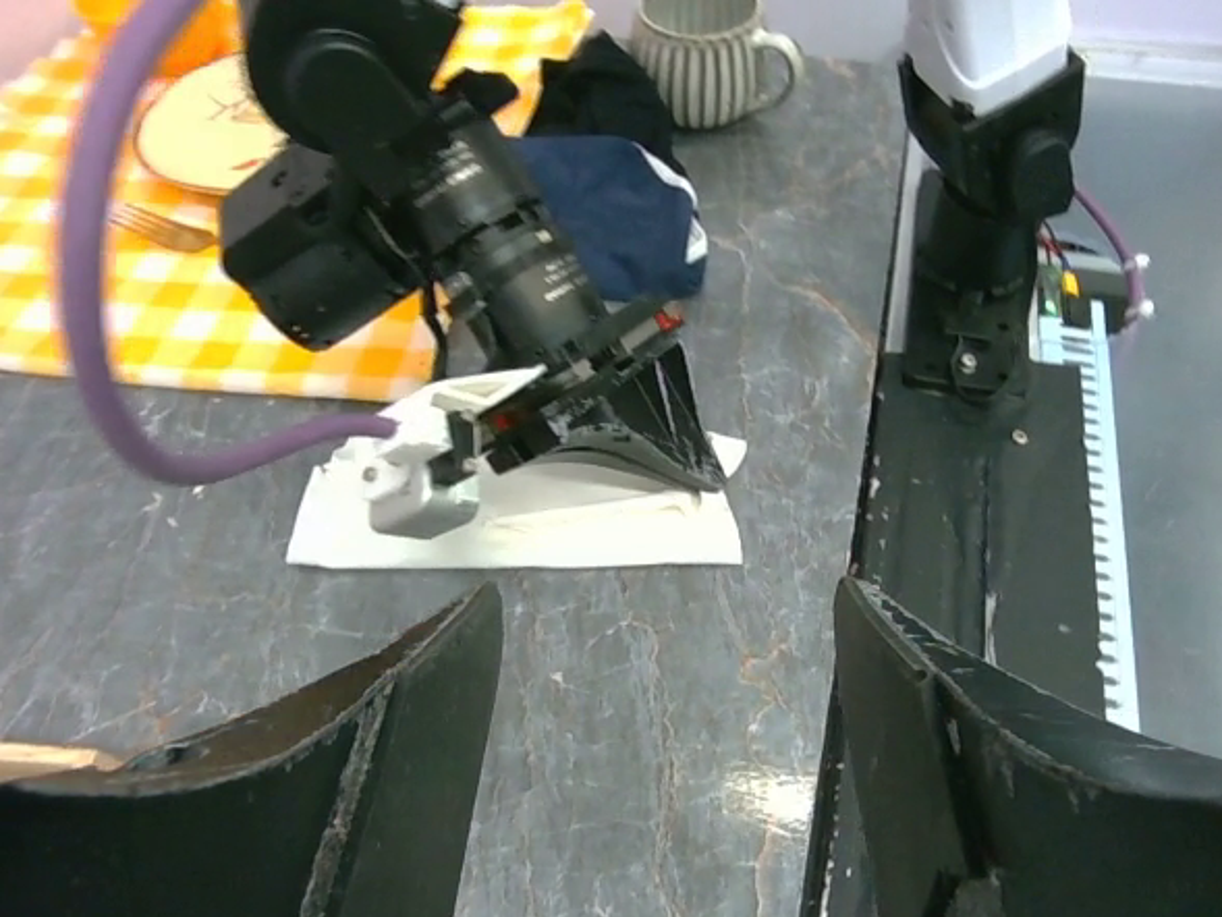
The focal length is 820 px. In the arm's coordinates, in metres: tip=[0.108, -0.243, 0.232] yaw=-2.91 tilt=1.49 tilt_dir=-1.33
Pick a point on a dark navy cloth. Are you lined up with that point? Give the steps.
Dark navy cloth: at (625, 208)
Going straight down, the gripper lands at: (701, 856)
Error right in the image ≈ -0.040 m
Error up in the image ≈ 0.379 m
Image right, in the arm's axes = (cos(yaw), sin(yaw)) = (cos(-2.91), sin(-2.91)) = (-0.973, -0.230)
Image up, in the arm's axes = (-sin(yaw), cos(yaw)) = (0.230, -0.973)
Move = error right · image right + error up · image up = -0.040 · (-0.973, -0.230) + 0.379 · (0.230, -0.973) = (0.126, -0.360) m
Goal = tip + move = (0.108, -0.243) + (0.126, -0.360) = (0.234, -0.603) m
Distance to move = √(0.126² + (-0.360)²) = 0.381 m
Lined up (within 0.02 m)? 0.381 ≥ 0.02, so no
